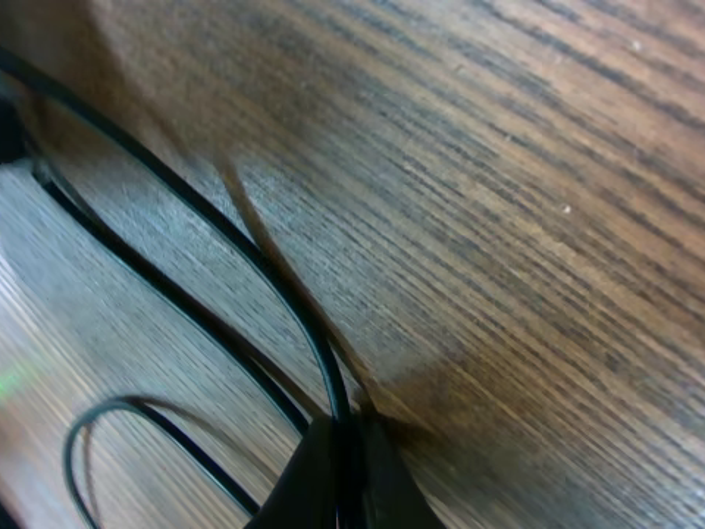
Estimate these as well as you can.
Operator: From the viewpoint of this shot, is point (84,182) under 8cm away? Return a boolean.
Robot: false
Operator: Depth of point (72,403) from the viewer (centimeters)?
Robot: about 17.5cm
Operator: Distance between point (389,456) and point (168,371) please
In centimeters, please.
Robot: about 8.0cm
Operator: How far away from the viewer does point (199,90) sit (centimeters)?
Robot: about 9.0cm
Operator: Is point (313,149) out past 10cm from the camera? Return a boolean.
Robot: false
